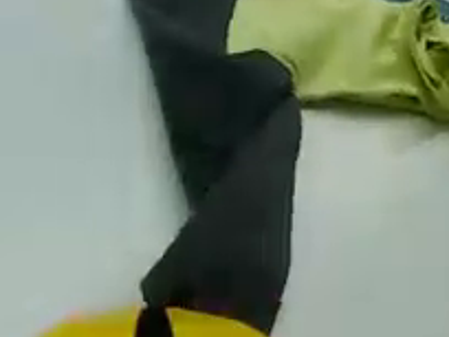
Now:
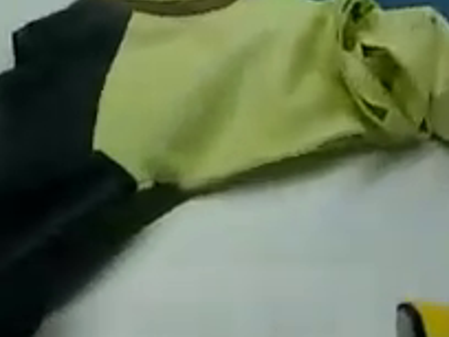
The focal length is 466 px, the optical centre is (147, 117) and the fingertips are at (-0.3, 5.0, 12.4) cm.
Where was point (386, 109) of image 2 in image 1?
[441, 83]
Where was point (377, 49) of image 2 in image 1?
[439, 43]
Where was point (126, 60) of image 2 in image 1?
[247, 2]
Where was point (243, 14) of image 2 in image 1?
out of view
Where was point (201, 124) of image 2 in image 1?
[309, 56]
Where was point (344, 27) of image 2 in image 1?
[417, 20]
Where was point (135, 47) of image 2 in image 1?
out of view
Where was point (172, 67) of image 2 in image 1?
[285, 15]
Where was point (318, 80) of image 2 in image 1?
[392, 52]
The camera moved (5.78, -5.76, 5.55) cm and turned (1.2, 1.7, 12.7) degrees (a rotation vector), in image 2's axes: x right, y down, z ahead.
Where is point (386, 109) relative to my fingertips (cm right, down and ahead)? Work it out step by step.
In image 1: (441, 83)
Lens distortion: too large to triangulate
Depth by eye: about 23.7 cm
Right of the camera: about 13.4 cm
Down from the camera: about -0.5 cm
From the fingertips = (right, down, depth) - fingertips = (13.4, -0.5, 23.7) - (-0.3, 5.0, 12.4) = (13.7, -5.5, 11.3) cm
Between the fingers? no
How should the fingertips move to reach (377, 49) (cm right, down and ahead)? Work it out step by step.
In image 1: (439, 43)
Lens distortion: too large to triangulate
Depth by eye: about 26.3 cm
Right of the camera: about 14.3 cm
Down from the camera: about -4.2 cm
From the fingertips = (right, down, depth) - fingertips = (14.3, -4.2, 26.3) - (-0.3, 5.0, 12.4) = (14.6, -9.2, 13.9) cm
Between the fingers? no
